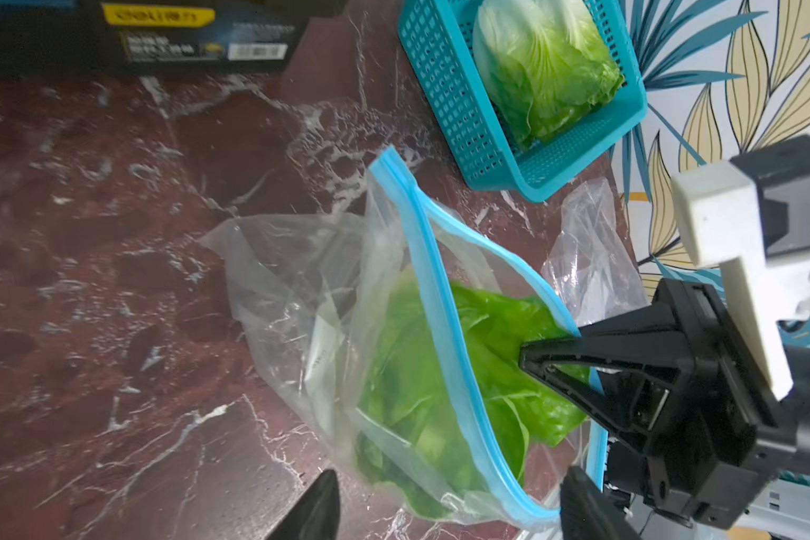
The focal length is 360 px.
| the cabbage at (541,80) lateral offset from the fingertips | 4.2 in to the right |
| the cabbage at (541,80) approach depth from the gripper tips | 16.1 in |
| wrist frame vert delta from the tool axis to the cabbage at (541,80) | 3.8 in up |
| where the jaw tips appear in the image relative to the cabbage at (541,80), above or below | below |
